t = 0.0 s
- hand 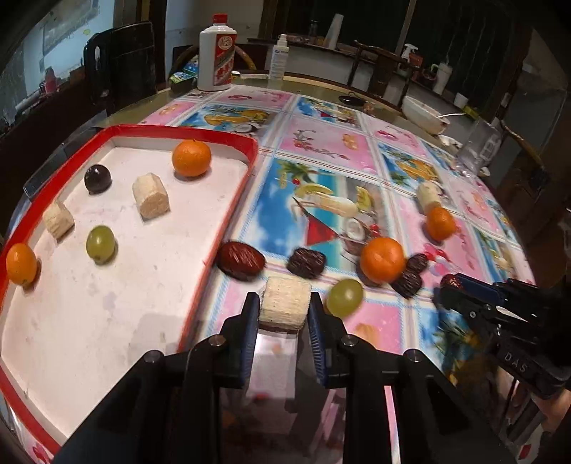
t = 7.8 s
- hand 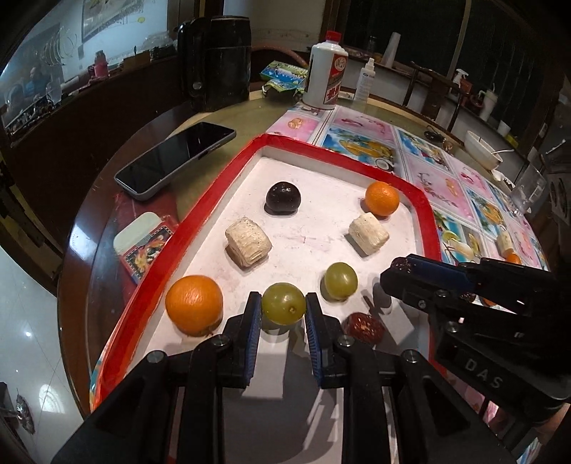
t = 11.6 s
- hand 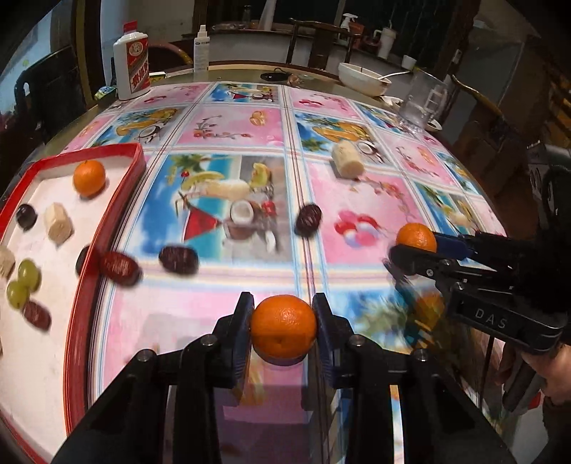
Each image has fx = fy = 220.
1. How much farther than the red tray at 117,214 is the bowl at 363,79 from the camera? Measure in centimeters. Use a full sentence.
Along the optical axis, the bowl at 363,79 lies beyond the red tray at 117,214 by 35.4 centimeters.
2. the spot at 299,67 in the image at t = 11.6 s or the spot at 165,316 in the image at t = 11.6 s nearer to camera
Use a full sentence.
Between the spot at 299,67 in the image at t = 11.6 s and the spot at 165,316 in the image at t = 11.6 s, the one more in the foreground is the spot at 165,316 in the image at t = 11.6 s.
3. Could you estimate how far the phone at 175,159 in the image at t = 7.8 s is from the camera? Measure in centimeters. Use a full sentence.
The camera sees the phone at 175,159 in the image at t = 7.8 s at a depth of 22.5 centimeters.
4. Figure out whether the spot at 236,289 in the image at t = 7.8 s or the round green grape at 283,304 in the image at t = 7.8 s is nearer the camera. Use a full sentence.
Checking the round green grape at 283,304 in the image at t = 7.8 s against the spot at 236,289 in the image at t = 7.8 s, the one with less depth is the round green grape at 283,304 in the image at t = 7.8 s.
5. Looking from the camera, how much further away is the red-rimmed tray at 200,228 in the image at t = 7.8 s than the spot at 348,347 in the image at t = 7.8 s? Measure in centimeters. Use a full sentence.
The distance from the camera to the red-rimmed tray at 200,228 in the image at t = 7.8 s exceeds that to the spot at 348,347 in the image at t = 7.8 s by 8.7 centimeters.
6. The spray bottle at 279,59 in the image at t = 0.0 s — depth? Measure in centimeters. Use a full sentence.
From the lens, the spray bottle at 279,59 in the image at t = 0.0 s is about 47.6 centimeters away.
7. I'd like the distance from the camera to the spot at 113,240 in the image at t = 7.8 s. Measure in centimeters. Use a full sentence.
The z-distance from the camera to the spot at 113,240 in the image at t = 7.8 s is 16.7 centimeters.
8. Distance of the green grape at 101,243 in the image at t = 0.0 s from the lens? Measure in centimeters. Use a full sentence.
The scene depth at the green grape at 101,243 in the image at t = 0.0 s is 11.0 centimeters.
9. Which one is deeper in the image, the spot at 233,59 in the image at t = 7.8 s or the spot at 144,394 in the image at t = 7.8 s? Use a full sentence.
For the spot at 144,394 in the image at t = 7.8 s versus the spot at 233,59 in the image at t = 7.8 s, the deeper object is the spot at 233,59 in the image at t = 7.8 s.
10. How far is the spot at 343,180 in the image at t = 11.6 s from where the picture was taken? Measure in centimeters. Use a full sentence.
Looking through the camera, the spot at 343,180 in the image at t = 11.6 s is about 21.6 centimeters away.
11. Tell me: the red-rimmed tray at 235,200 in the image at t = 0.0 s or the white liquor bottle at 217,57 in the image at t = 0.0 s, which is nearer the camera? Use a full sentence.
Between the white liquor bottle at 217,57 in the image at t = 0.0 s and the red-rimmed tray at 235,200 in the image at t = 0.0 s, the nearer to the camera turns out to be the red-rimmed tray.
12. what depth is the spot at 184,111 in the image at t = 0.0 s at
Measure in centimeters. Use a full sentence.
The scene depth at the spot at 184,111 in the image at t = 0.0 s is 28.8 centimeters.
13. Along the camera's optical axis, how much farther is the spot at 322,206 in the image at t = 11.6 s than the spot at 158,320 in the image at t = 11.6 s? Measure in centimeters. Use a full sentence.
The range offset of the spot at 322,206 in the image at t = 11.6 s beyond the spot at 158,320 in the image at t = 11.6 s is 7.5 centimeters.
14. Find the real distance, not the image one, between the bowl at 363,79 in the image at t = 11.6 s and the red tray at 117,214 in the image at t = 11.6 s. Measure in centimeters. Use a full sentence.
The bowl at 363,79 in the image at t = 11.6 s and the red tray at 117,214 in the image at t = 11.6 s sit about 68.5 centimeters from each other.
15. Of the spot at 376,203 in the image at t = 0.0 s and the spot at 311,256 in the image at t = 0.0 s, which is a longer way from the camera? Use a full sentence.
Between the spot at 376,203 in the image at t = 0.0 s and the spot at 311,256 in the image at t = 0.0 s, the one lying at greater depth is the spot at 376,203 in the image at t = 0.0 s.
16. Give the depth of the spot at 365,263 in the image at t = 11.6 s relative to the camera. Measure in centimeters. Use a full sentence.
The spot at 365,263 in the image at t = 11.6 s sits 16.3 centimeters from the camera.
